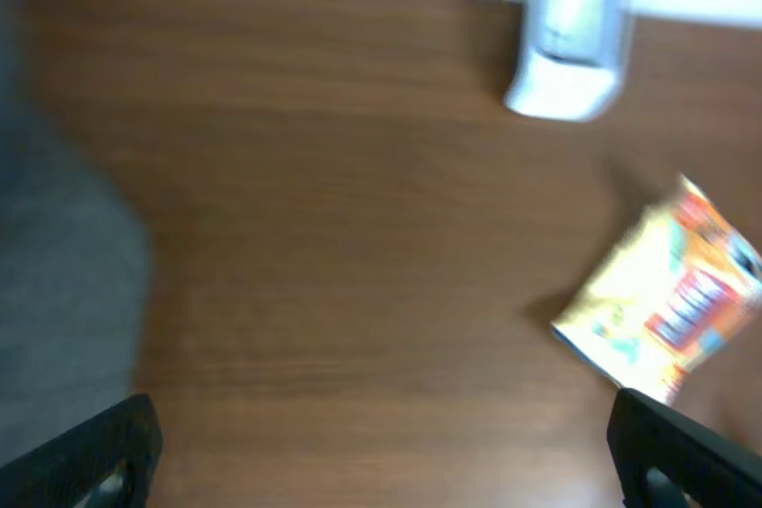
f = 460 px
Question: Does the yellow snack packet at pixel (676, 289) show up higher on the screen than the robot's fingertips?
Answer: Yes.

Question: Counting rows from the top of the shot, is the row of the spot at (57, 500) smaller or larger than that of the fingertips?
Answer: The row number is larger for the spot at (57, 500).

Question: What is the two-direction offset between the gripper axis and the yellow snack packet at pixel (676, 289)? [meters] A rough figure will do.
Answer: Move 0.28 m to the right and 0.15 m down.

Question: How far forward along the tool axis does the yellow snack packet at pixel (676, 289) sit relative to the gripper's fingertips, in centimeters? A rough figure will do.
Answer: Approx. 31 cm.

